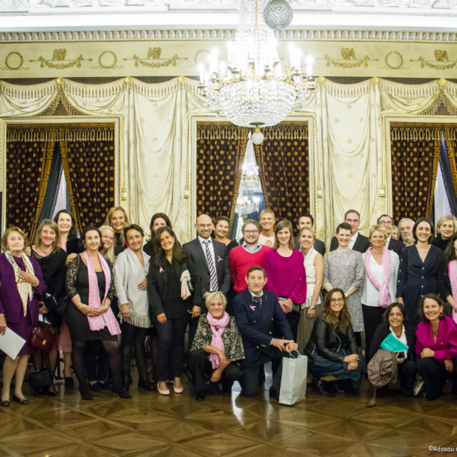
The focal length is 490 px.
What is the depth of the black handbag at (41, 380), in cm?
415.6
